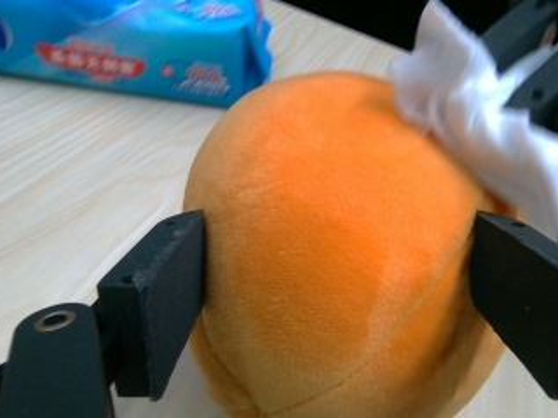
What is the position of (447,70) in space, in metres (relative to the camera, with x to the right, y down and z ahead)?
(0.043, -0.035, 0.093)

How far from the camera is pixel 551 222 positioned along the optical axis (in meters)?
0.09

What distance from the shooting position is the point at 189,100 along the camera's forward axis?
268mm

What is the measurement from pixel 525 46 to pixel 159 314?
4.72 inches

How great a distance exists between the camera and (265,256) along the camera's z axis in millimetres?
84

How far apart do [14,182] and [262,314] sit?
0.583 ft

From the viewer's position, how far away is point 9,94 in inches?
9.58

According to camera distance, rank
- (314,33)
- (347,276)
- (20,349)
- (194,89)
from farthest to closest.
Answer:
(314,33) → (194,89) → (347,276) → (20,349)

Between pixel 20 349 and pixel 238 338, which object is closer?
pixel 20 349

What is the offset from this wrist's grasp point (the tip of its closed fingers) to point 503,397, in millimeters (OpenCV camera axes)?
(84, 78, 51)

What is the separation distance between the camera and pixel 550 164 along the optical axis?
84mm

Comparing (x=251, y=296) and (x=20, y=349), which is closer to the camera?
(x=20, y=349)

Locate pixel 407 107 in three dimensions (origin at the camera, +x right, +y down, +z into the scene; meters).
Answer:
(0.030, -0.024, 0.088)

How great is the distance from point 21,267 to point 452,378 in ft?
0.57

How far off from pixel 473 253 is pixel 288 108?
0.06 meters

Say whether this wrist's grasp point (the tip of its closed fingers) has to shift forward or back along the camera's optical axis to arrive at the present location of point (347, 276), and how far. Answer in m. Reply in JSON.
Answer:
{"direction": "back", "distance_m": 0.035}

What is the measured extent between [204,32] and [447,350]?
0.22m

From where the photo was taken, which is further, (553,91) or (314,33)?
(314,33)

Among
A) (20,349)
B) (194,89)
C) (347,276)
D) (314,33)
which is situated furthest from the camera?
(314,33)

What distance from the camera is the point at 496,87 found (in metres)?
0.09

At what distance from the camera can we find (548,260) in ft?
0.21

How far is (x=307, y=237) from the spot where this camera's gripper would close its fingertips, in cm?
3.4

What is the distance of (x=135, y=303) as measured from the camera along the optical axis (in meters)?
0.06

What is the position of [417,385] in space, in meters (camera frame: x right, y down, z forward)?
(0.031, 0.039, 0.082)

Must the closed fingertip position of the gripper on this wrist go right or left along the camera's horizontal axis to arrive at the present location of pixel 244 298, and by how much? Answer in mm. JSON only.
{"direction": "left", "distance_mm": 24}

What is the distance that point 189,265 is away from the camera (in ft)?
0.28
